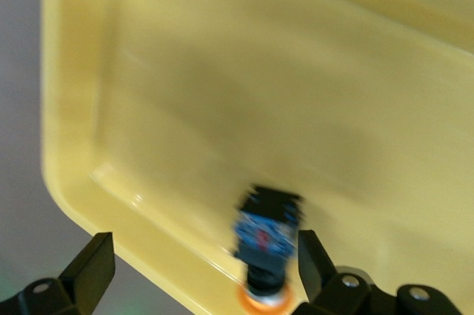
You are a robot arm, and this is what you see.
TCP correction for the yellow tray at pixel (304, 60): 5.1 centimeters to the right, 9.1 centimeters up.
the yellow tray forward distance from tips along the tool axis: 0.8 centimeters.
